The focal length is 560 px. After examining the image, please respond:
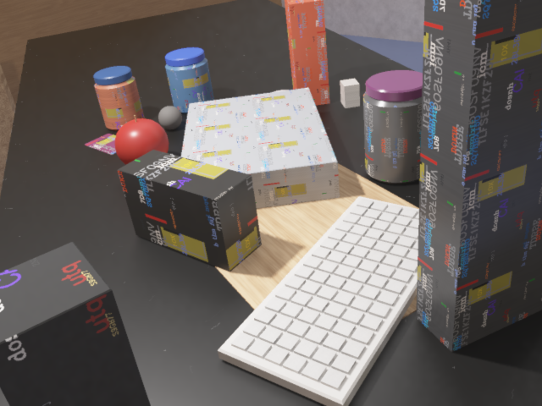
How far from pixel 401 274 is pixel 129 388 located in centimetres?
32.0

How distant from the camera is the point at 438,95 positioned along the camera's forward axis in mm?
412

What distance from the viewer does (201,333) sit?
1.845 feet

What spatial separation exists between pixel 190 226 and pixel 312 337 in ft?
0.68

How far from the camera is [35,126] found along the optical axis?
1.13 metres

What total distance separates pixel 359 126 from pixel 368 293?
0.45m

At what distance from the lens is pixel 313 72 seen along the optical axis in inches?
40.03

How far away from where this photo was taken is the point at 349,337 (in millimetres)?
514

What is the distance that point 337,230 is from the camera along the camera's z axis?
25.93 inches

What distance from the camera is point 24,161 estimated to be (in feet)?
3.23

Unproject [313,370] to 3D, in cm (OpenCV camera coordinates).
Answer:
(3.7, 14.4, 48.2)

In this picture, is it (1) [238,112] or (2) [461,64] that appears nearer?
(2) [461,64]

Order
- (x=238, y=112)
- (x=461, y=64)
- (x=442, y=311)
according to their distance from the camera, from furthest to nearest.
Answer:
(x=238, y=112), (x=442, y=311), (x=461, y=64)

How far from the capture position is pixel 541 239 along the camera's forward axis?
487mm

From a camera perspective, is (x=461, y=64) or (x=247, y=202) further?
(x=247, y=202)

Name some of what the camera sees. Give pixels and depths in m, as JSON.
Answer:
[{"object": "card", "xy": [104, 144], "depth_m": 1.005}, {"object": "jar", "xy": [118, 96], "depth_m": 1.013}, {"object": "block", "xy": [350, 93], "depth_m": 1.009}, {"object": "box", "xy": [267, 145], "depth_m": 0.793}]

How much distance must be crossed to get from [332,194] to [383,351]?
27.8 cm

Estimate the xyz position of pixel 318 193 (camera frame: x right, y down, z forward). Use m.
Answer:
(0.064, -0.013, 0.748)
